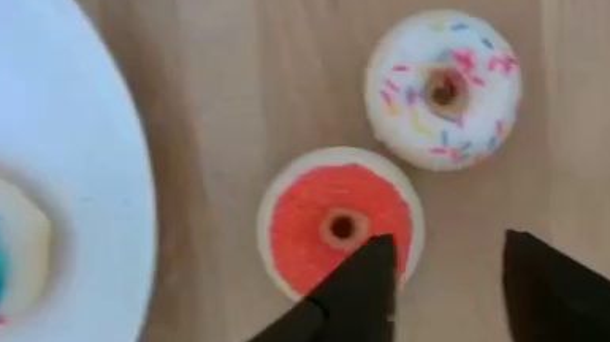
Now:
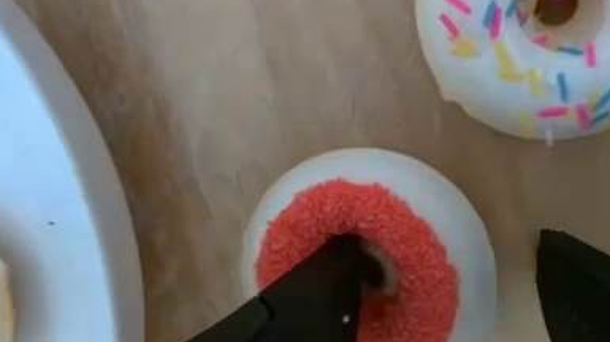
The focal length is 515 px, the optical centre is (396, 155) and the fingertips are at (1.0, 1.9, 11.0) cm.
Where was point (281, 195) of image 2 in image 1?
[284, 179]
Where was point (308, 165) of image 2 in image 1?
[304, 159]
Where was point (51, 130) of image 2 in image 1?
[134, 123]
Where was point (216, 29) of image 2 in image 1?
[232, 77]
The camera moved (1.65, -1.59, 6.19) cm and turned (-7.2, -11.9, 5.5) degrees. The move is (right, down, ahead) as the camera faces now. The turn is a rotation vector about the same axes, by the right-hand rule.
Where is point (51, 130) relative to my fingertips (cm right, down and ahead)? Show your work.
Match in image 1: (134, 123)
Lens distortion: small
Without the rotation = (134, 123) rotated by (7.2, 11.9, -5.5) degrees = (250, 81)
Shift in x = 250 - 51 = 199 px
Pixels from centre = 250 - 396 = -146 px
Depth = (focal length * move right - pixels from centre * move ahead) / shift = (515 * 1.65 - (-146) * 6.19) / 199 = (849.75 - (-903.74)) / 199 = 1753.49 / 199 = 8.8 cm
Right of the camera = (x - centre x) * depth / focal length = (51 - 396) * 8.8 / 515 = -5.9 cm
Down from the camera = (y - centre y) * depth / focal length = (130 - 155) * 8.8 / 515 = -0.4 cm
Offset = (right, down, depth) - fingertips = (-5.9, -0.4, 8.8) - (1.0, 1.9, 11.0) = (-6.9, -2.3, -2.2) cm
If I closed now, would that point be between the fingertips? no
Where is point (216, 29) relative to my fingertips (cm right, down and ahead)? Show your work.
Match in image 1: (232, 77)
Lens distortion: small
Without the rotation = (232, 77) rotated by (7.2, 11.9, -5.5) degrees = (332, 25)
Shift in x = 332 - 216 = 116 px
Pixels from centre = 332 - 396 = -64 px
Depth = (focal length * move right - pixels from centre * move ahead) / shift = (515 * 1.65 - (-64) * 6.19) / 116 = (849.75 - (-396.16)) / 116 = 1245.91 / 116 = 10.7 cm
Right of the camera = (x - centre x) * depth / focal length = (216 - 396) * 10.7 / 515 = -3.7 cm
Down from the camera = (y - centre y) * depth / focal length = (29 - 155) * 10.7 / 515 = -2.6 cm
Offset = (right, down, depth) - fingertips = (-3.7, -2.6, 10.7) - (1.0, 1.9, 11.0) = (-4.7, -4.5, -0.3) cm
If I closed now, would that point be between the fingertips? no
